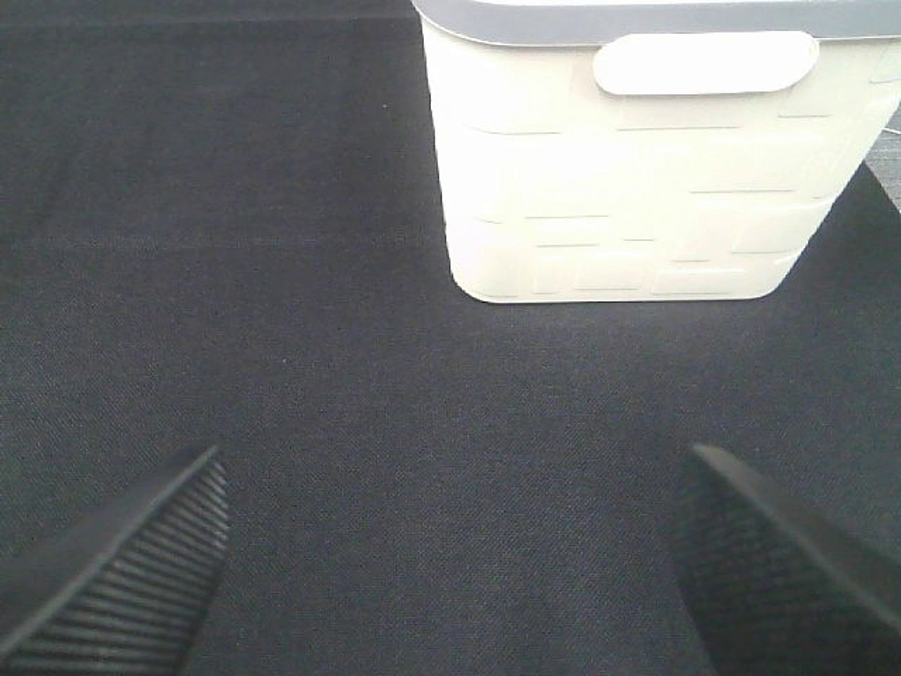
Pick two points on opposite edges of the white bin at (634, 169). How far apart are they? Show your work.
Actual size ≈ 21.2 cm
Opposite edges: (437, 152), (867, 152)
Apparent size = 867 - 437 = 430 px
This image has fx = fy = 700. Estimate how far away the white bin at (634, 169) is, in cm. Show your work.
Distance = focal length × actual size / apparent size = 700 × 21.2 / 430 = 34.5 cm
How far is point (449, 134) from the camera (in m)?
0.351
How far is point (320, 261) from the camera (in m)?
0.484
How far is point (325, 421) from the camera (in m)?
0.408
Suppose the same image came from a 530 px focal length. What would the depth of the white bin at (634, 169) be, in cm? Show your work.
Distance = focal length × actual size / apparent size = 530 × 21.2 / 430 = 26.1 cm
